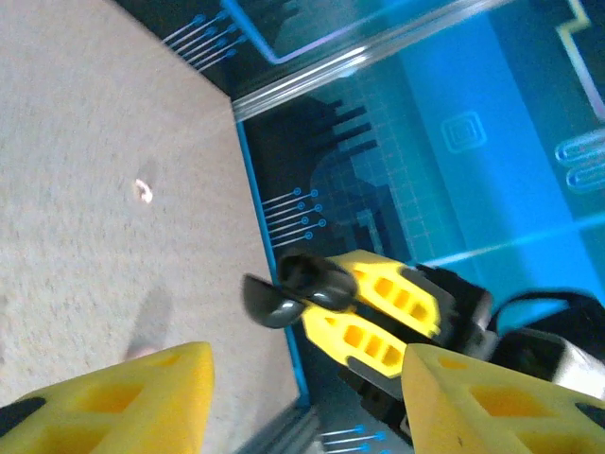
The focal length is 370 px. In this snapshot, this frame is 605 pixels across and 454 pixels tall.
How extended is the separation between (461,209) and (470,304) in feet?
1.931

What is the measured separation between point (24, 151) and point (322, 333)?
1.196 ft

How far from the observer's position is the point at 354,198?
0.829 metres

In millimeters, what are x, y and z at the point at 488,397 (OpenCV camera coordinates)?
(34, 31, 66)

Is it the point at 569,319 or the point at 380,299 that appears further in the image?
the point at 569,319

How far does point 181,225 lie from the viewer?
56.8 cm

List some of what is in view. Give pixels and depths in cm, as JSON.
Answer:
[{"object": "held case", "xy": [304, 280], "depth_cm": 16.3}]

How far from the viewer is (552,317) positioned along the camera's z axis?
242mm

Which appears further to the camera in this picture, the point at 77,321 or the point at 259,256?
the point at 259,256

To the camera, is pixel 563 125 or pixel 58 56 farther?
pixel 563 125

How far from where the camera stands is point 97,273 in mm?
401

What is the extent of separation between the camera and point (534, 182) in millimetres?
701

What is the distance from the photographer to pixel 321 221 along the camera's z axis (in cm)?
84.9

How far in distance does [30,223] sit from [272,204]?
58.3cm

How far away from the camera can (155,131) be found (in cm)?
57.8

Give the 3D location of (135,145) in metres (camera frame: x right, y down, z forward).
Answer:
(-0.239, -0.117, 0.526)

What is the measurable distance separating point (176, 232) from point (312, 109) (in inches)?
19.54

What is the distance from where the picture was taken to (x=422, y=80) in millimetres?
805
